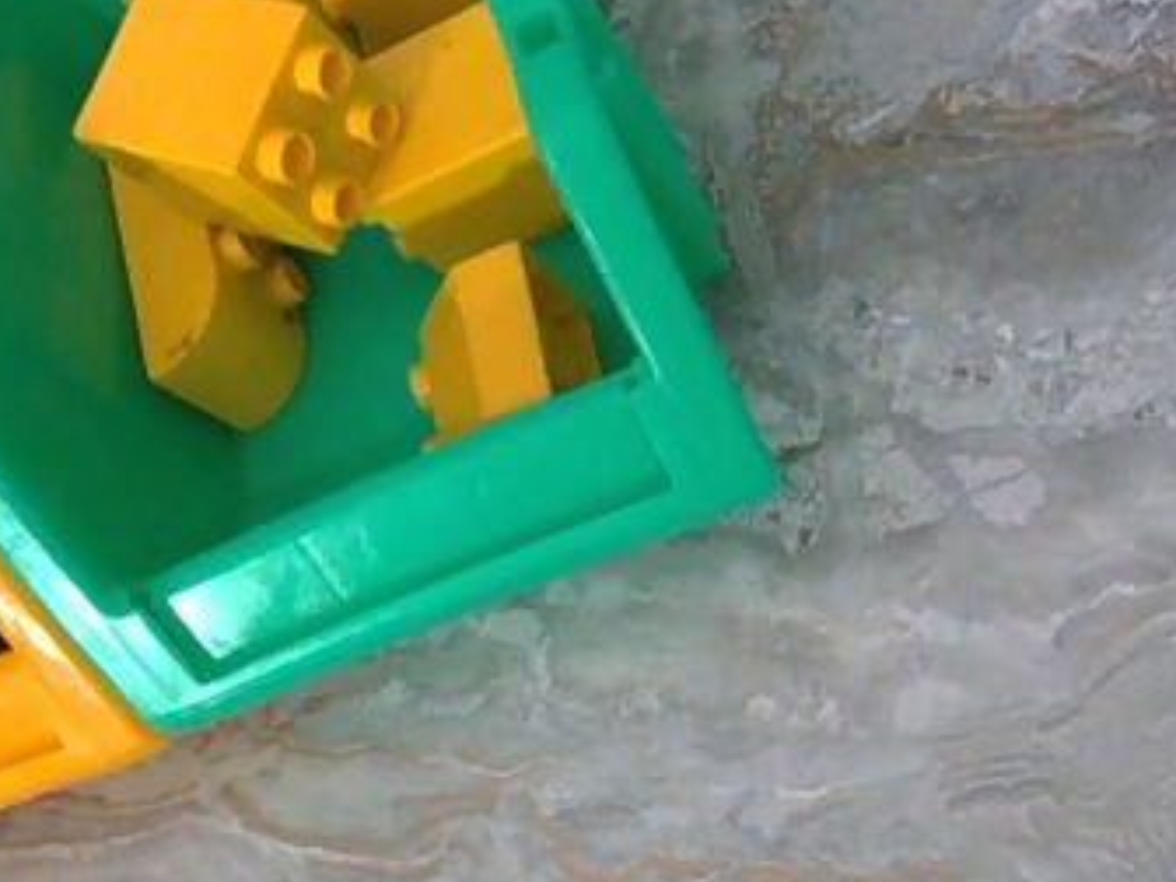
In the robot's view, is the yellow brick at x=229, y=103 wider than 90 millimeters? Reply YES or NO. Answer: NO.
In the photo, compared with the green bin at x=222, y=568, is the yellow brick at x=229, y=103 down or up? Answer: Up.
Keeping the camera still, which direction would the green bin at x=222, y=568 have to move to be centred left-to-right in the image? Answer left or right. Answer: Right.
